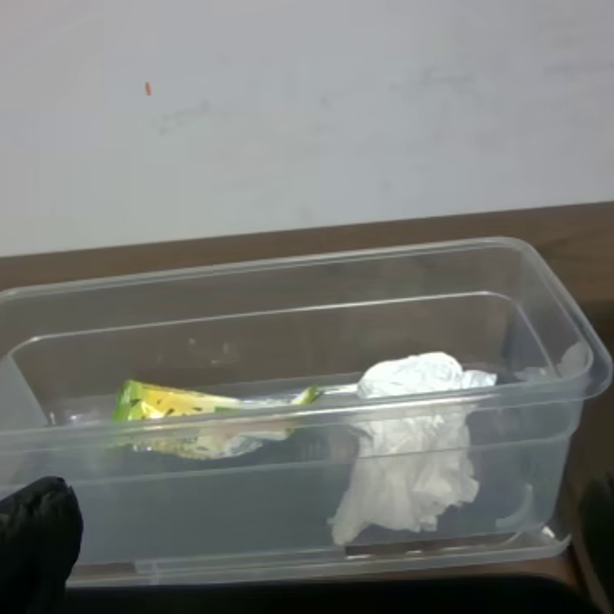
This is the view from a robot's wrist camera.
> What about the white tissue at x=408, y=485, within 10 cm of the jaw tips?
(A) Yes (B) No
B
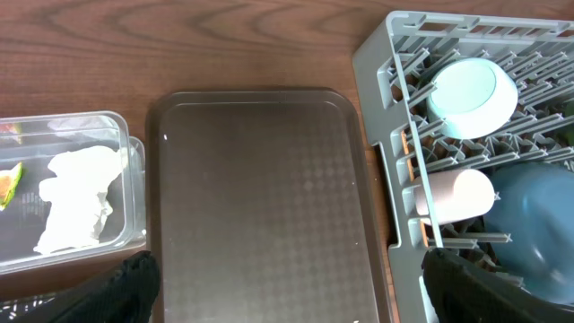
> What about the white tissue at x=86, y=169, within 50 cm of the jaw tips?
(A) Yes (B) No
A
